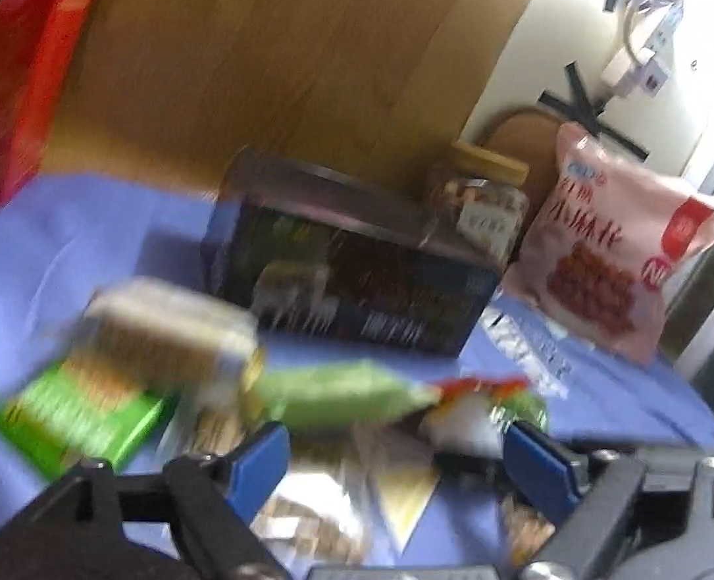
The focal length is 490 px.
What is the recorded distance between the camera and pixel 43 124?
0.341 meters

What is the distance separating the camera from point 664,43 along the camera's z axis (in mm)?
479

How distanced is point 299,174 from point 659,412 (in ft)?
1.419

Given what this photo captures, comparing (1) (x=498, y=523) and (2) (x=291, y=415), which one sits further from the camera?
(1) (x=498, y=523)

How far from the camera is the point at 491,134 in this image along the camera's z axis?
53.1 cm

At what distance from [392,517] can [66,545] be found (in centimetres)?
18.5

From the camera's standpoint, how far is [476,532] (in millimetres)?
228

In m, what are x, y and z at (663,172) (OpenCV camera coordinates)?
(0.474, -0.191, 0.646)

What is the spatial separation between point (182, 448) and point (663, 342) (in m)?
0.740

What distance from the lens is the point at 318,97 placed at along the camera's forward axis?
46.3 cm

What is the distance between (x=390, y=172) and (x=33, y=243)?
0.375 meters

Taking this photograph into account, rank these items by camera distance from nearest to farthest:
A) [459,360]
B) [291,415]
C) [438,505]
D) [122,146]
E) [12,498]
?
[12,498]
[291,415]
[438,505]
[459,360]
[122,146]

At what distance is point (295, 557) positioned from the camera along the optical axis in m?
0.174

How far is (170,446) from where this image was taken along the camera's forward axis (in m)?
0.190

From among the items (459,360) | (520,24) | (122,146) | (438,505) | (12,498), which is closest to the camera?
(12,498)

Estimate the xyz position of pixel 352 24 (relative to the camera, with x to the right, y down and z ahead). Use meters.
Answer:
(-0.009, -0.256, 0.426)

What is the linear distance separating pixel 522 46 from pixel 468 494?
0.474 meters

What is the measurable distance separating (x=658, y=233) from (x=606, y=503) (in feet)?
1.733

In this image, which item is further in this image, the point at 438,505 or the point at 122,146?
the point at 122,146

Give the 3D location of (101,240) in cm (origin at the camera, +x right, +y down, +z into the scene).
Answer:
(-18.3, -3.7, 31.6)

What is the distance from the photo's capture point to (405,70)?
46.8cm

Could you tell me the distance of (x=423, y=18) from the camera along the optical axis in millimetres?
437

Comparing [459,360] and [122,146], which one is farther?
[122,146]
